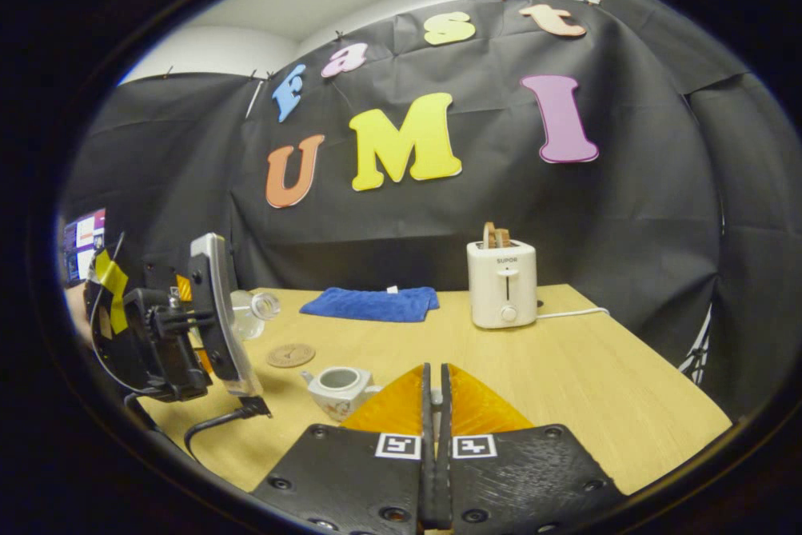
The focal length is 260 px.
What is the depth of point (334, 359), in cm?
38.7
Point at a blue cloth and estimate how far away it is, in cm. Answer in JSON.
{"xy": [375, 305], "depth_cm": 63.2}
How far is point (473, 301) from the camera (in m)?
0.494
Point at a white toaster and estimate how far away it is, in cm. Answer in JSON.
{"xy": [503, 265], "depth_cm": 44.5}
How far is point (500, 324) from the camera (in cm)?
46.4
